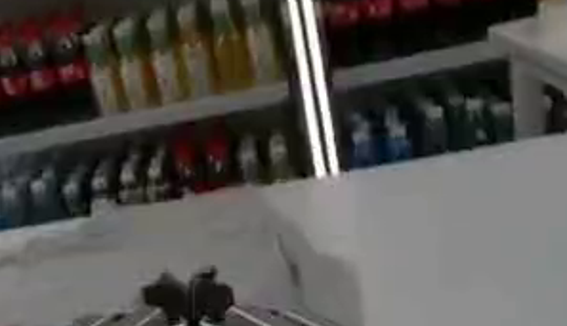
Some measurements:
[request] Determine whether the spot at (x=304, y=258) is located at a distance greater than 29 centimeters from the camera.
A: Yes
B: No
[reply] A
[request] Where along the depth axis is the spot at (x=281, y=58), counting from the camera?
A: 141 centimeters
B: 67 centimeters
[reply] A
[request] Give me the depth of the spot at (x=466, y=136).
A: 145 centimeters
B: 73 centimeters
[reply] A
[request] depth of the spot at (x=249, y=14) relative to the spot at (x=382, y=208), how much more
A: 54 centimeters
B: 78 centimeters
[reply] B
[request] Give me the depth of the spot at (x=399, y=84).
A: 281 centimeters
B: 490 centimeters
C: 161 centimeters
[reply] C
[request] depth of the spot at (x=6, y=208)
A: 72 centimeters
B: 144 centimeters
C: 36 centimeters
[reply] B
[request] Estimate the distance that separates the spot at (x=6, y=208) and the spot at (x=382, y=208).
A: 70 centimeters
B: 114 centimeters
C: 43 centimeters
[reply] B
